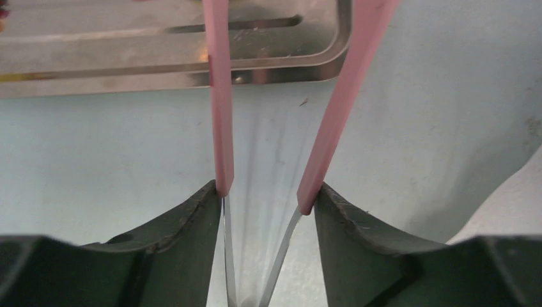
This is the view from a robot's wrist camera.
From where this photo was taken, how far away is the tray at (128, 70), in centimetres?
19.2 centimetres.
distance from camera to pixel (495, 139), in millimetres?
184 millimetres.
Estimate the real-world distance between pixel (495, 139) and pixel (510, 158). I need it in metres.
0.016 metres.
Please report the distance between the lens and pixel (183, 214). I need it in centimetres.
9.5 centimetres.
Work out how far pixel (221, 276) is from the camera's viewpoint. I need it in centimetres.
19.6 centimetres.
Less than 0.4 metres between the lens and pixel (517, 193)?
Yes.
